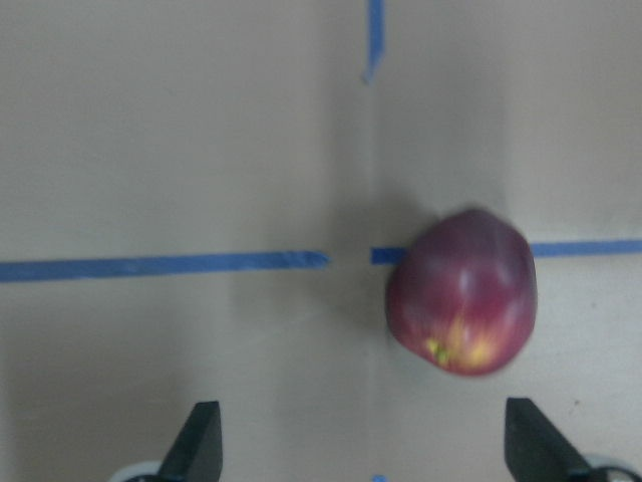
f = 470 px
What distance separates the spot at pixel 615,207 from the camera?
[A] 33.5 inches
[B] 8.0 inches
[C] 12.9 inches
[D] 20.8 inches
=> [C] 12.9 inches
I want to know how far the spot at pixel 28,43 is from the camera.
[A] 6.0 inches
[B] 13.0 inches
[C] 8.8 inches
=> [C] 8.8 inches
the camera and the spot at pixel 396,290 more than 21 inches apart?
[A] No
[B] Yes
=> [A] No
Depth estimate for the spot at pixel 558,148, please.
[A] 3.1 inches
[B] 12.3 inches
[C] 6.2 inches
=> [B] 12.3 inches
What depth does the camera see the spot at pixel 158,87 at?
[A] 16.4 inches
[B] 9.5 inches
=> [B] 9.5 inches
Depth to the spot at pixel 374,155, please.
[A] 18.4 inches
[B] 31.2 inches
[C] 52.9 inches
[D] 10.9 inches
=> [D] 10.9 inches
